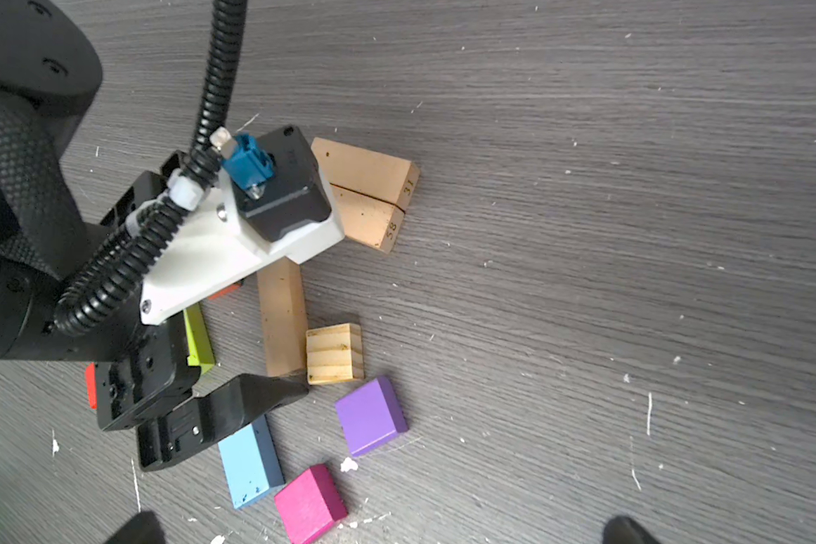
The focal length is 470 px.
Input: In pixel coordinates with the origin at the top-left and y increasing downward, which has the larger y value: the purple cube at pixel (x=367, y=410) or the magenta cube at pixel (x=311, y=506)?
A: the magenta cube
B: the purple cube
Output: A: the magenta cube
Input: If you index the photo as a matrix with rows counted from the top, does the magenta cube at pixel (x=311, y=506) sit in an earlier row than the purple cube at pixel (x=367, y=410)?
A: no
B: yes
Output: A: no
